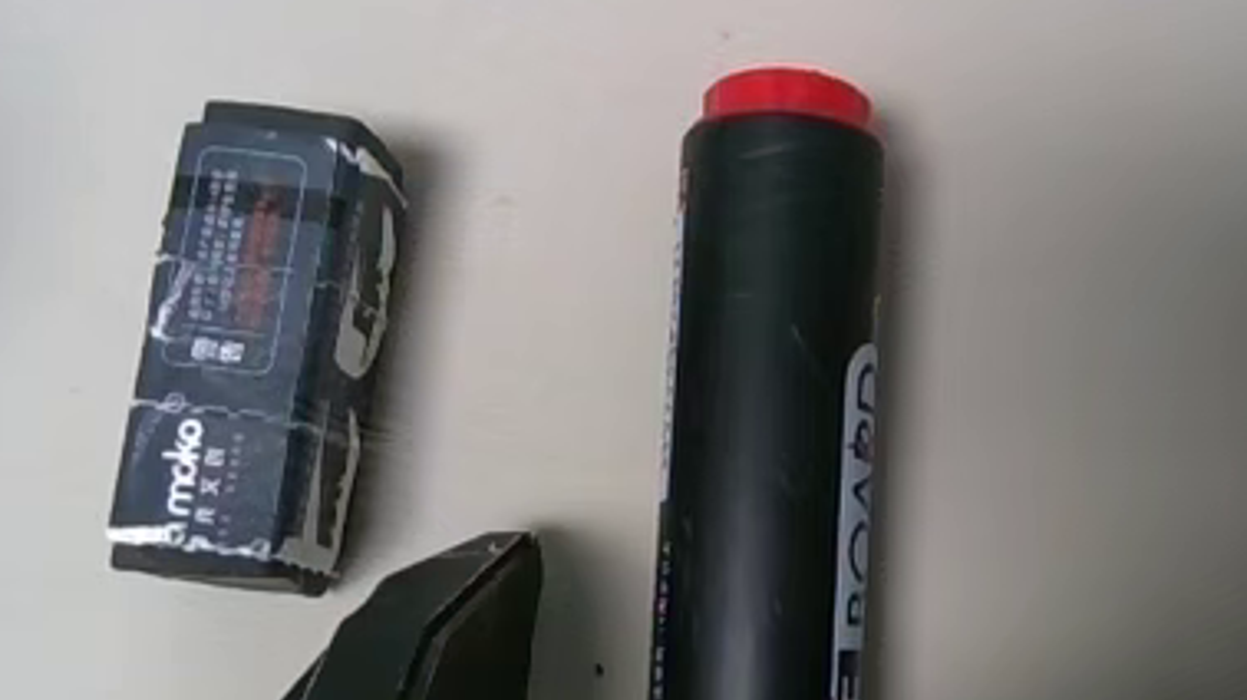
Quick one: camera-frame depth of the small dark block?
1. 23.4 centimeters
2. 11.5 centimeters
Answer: 2
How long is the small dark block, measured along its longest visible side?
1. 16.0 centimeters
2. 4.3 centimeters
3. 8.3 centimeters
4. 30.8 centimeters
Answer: 2
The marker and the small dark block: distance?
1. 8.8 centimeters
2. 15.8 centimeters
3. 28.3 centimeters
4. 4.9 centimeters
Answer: 4
